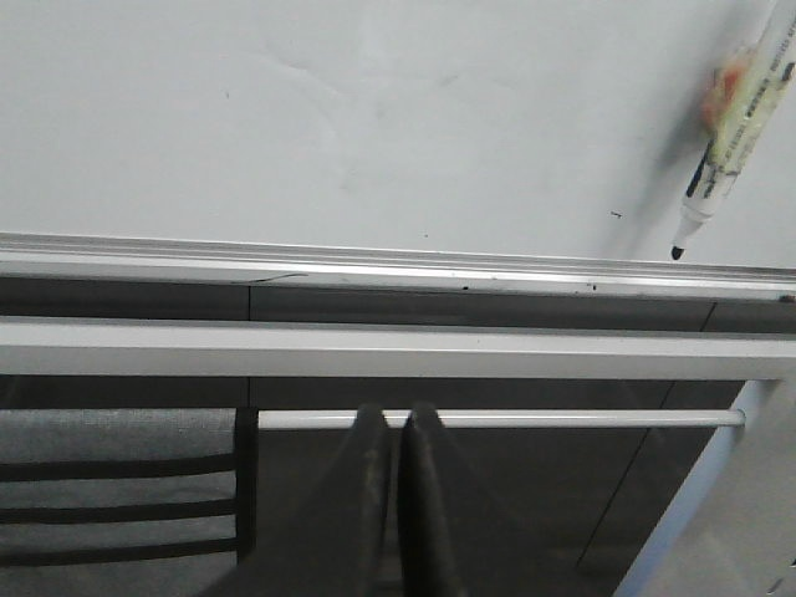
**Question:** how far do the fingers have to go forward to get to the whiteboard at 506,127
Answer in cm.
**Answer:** 15.3 cm

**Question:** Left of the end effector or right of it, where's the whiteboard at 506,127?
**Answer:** right

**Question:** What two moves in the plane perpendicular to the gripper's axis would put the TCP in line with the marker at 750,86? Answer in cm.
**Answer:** right 13.2 cm and up 5.6 cm

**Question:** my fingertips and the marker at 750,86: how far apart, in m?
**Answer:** 0.200 m

